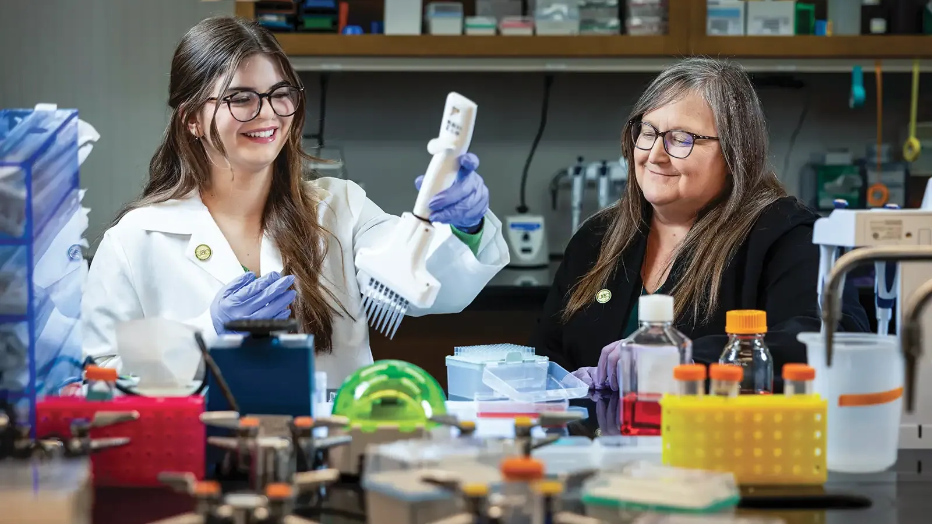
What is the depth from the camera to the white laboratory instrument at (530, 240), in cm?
354.1
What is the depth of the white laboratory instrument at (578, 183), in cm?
358.6
